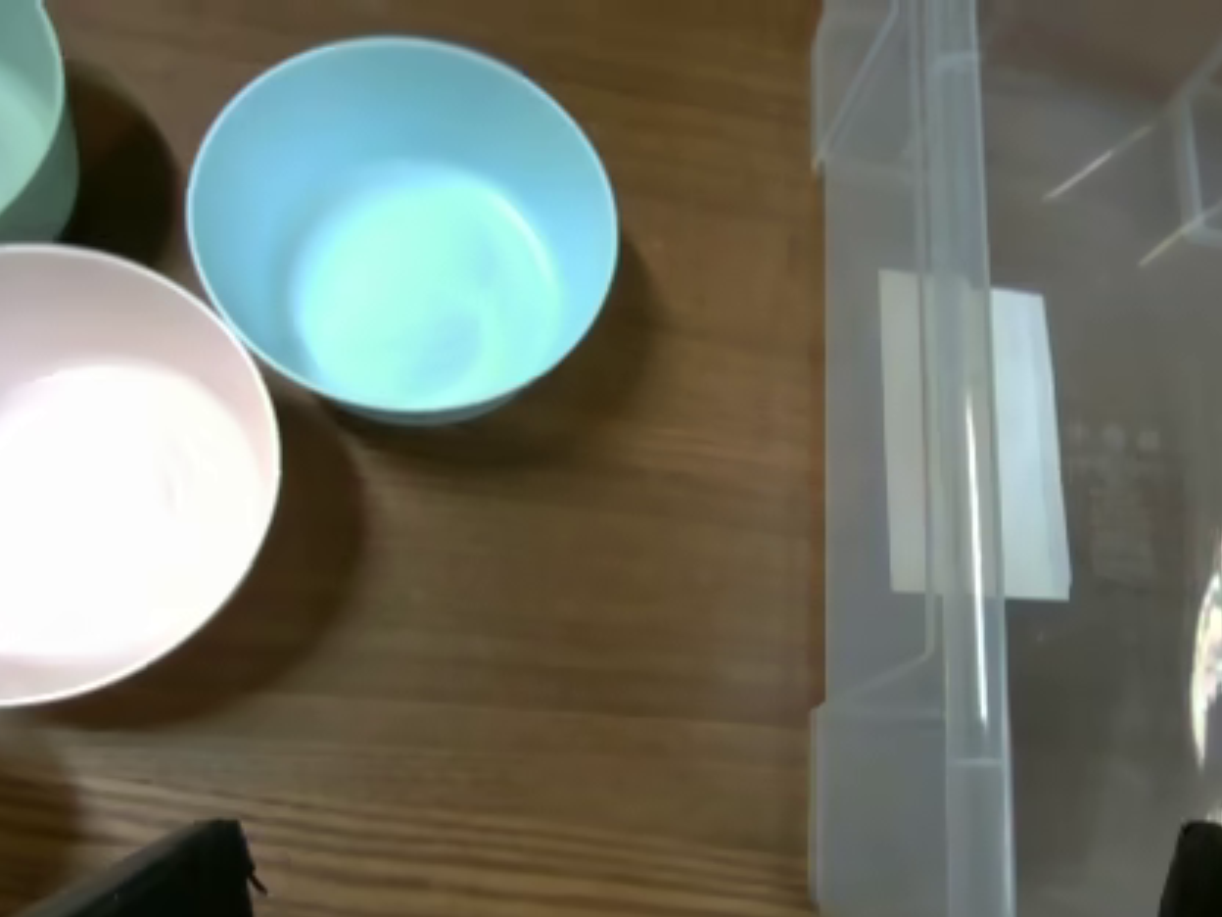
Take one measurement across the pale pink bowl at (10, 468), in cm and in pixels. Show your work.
True span ≈ 11.9 cm
Edges: (26, 245), (26, 703)
Apparent span = 703 − 245 = 458 px
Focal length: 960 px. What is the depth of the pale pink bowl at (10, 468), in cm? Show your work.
Distance from the camera = focal length × true span ÷ apparent span = 960 × 11.9 ÷ 458 = 24.9 cm
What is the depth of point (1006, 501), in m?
0.352
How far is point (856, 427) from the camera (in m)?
0.311
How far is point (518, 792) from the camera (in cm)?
29.0
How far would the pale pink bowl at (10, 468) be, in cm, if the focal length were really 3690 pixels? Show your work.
Distance from the camera = focal length × true span ÷ apparent span = 3690 × 11.9 ÷ 458 = 95.9 cm
